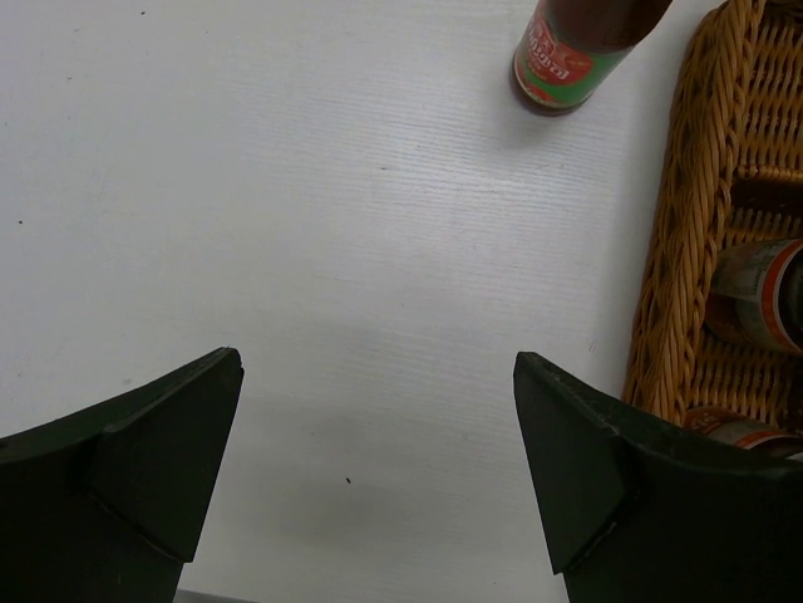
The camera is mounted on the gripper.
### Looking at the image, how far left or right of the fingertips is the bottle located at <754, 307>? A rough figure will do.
19 centimeters to the right.

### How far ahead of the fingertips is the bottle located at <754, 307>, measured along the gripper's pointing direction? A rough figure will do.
8 centimeters.

